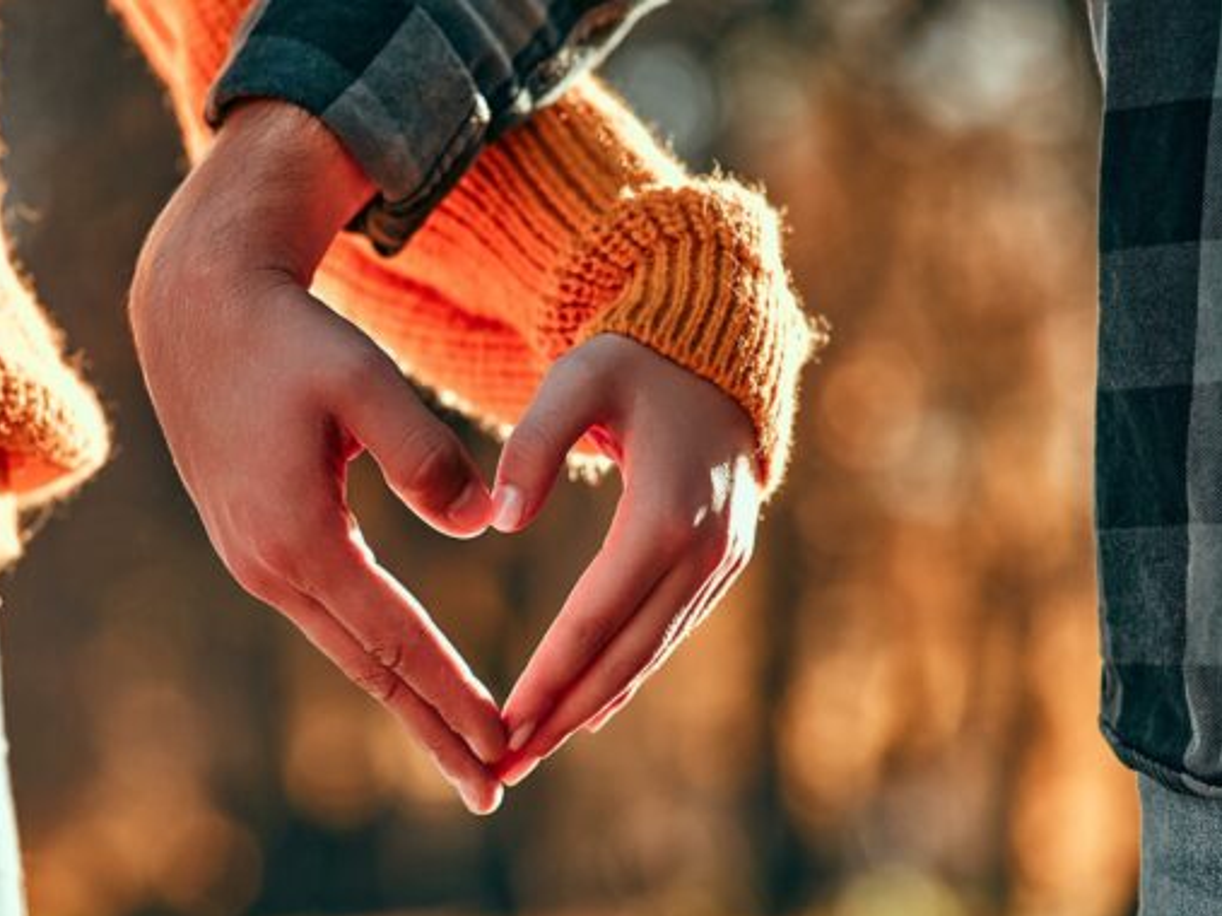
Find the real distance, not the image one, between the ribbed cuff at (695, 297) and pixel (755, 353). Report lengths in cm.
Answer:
2.2
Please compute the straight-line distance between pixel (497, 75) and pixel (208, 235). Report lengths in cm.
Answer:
11.1
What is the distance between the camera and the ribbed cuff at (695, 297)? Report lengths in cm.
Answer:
77.9
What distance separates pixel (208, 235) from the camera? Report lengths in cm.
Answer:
77.7
